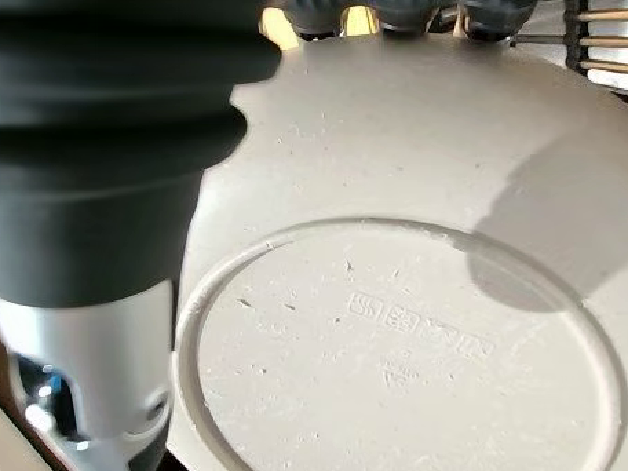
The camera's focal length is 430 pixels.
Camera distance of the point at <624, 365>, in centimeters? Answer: 11.4 centimeters
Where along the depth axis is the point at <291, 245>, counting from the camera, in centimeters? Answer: 12.2 centimeters
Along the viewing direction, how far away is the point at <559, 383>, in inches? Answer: 5.0 inches
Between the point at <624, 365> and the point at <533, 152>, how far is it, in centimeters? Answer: 6.6 centimeters
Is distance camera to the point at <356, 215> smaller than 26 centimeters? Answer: Yes
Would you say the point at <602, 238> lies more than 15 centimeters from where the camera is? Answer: No
